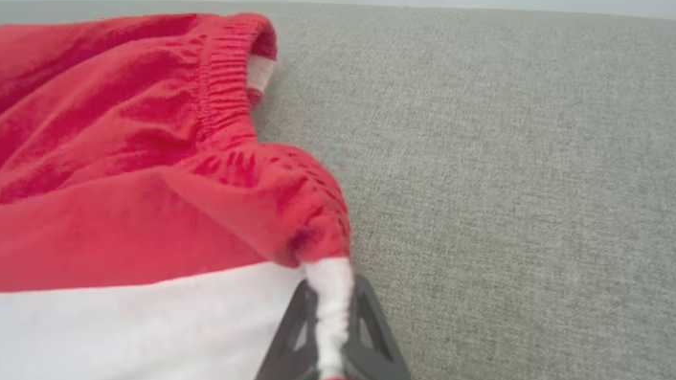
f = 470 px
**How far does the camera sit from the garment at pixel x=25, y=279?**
The garment at pixel x=25, y=279 sits about 13.1 cm away.

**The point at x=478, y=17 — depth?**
28.7 cm from the camera.

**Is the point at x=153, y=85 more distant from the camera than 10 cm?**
Yes.

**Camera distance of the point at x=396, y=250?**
Its depth is about 14.5 cm.

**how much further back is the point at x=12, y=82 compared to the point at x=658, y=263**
The gap is 5.2 cm.

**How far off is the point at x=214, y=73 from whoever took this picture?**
18.0 cm or so.

